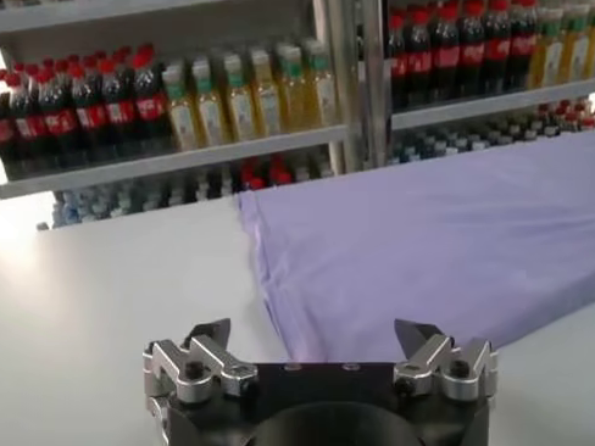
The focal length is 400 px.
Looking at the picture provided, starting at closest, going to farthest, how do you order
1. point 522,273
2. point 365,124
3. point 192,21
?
point 522,273 < point 365,124 < point 192,21

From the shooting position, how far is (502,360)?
259 mm

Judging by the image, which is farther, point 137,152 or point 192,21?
point 192,21

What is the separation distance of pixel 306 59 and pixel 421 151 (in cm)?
47.1

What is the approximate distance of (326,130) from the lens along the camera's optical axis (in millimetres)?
1032

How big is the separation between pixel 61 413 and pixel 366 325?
0.706ft

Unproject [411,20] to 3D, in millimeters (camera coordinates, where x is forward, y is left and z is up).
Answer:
(1031, -289, 515)

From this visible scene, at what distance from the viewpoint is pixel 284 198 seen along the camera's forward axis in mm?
504

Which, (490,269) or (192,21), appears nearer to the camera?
(490,269)

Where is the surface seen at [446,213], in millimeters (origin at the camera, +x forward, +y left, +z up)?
(427, -157, 9)

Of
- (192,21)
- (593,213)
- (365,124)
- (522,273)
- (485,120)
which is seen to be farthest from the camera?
(485,120)

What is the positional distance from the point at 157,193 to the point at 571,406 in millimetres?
1132

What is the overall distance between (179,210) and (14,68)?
1.04 meters

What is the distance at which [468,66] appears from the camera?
1060 millimetres

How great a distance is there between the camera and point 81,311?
35.0cm

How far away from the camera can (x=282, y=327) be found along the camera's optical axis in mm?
305

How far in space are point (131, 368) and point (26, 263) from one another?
9.53 inches

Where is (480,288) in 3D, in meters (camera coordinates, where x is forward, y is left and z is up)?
(0.318, -0.144, -0.051)

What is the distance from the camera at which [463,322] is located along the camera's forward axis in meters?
0.29

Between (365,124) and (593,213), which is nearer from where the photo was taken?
(593,213)

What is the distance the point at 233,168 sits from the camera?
1.23 meters

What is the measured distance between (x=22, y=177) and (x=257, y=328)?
0.95m

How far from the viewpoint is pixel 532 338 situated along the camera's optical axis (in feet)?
0.89
